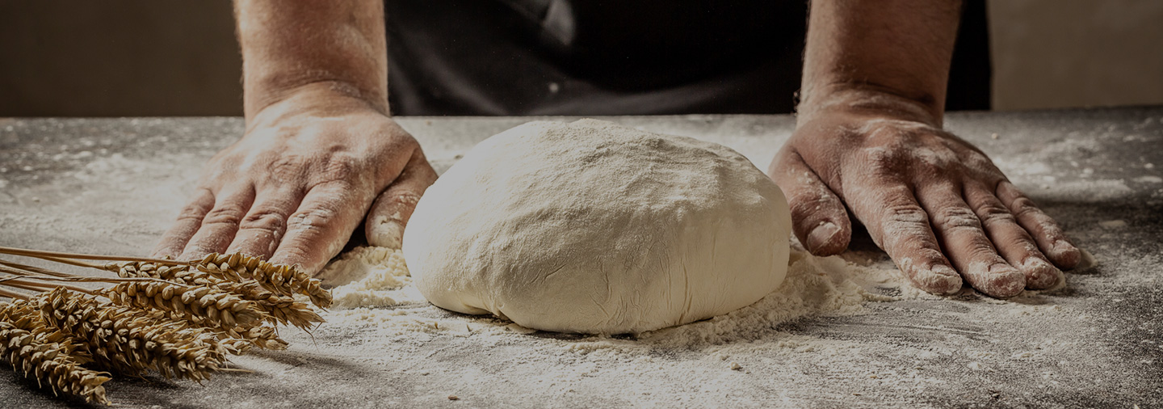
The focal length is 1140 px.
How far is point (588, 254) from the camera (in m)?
0.63
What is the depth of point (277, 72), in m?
0.92
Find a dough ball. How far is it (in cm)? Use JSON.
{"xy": [599, 231], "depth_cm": 63.9}
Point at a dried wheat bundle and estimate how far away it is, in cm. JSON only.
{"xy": [245, 290], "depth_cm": 57.3}
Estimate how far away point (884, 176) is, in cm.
79.5
